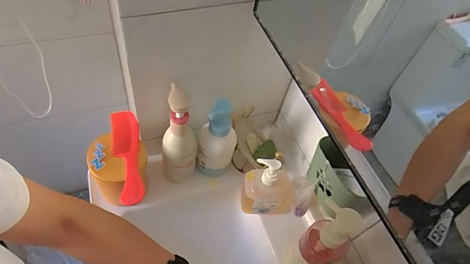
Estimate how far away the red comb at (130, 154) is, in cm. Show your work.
Edges: (122, 110), (132, 205)
Physical size ≈ 18.4 cm
Size in pixels = sqrt((132 - 122)^2 + (205 - 110)^2) = 96 px
Focal length ≈ 310 px
Depth = focal length * physical size / size in pixels = 310 * 18.4 / 96 = 59.4 cm
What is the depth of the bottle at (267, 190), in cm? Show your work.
Edges: (267, 159), (267, 214)
Physical size ≈ 11.1 cm
Size in pixels = 214 - 159 = 55 px
Depth = focal length * physical size / size in pixels = 310 * 11.1 / 55 = 62.6 cm
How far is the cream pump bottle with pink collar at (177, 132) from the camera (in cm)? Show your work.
Edges: (177, 84), (176, 182)
Physical size ≈ 19.8 cm
Size in pixels = sqrt((177 - 176)^2 + (182 - 84)^2) = 98 px
Depth = focal length * physical size / size in pixels = 310 * 19.8 / 98 = 62.6 cm
